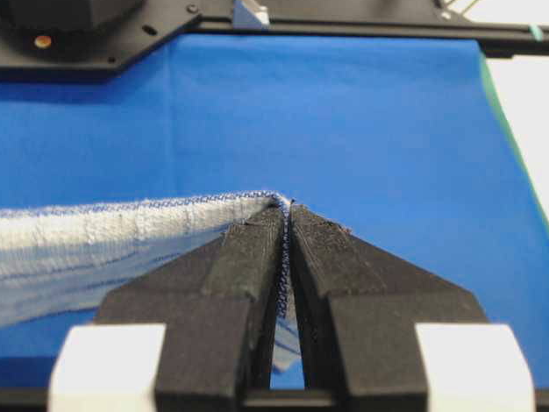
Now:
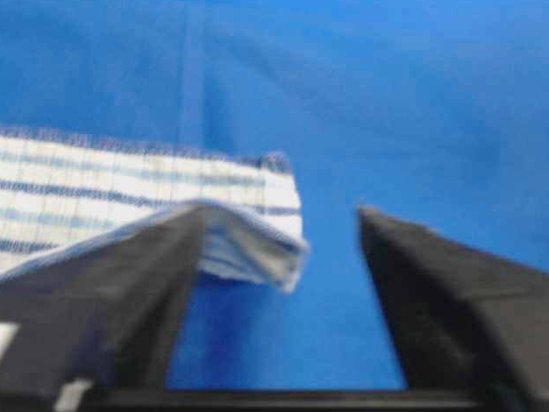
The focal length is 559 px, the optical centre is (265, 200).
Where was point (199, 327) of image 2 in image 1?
out of view
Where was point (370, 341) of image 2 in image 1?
out of view
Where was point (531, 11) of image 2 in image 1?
[492, 167]
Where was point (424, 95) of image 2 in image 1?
hidden
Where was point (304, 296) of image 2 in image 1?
out of view
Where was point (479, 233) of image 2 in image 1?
out of view
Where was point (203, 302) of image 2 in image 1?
out of view
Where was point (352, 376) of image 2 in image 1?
out of view
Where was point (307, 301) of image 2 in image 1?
out of view
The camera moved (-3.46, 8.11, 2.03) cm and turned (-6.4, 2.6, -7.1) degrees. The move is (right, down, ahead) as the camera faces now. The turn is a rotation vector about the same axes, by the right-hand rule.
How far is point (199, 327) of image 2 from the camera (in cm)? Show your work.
Same point in image 1: out of view, so can't triangulate
Depth ≈ 23.8 cm
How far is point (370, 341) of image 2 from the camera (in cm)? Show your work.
Same point in image 1: out of view, so can't triangulate
Depth ≈ 25.2 cm
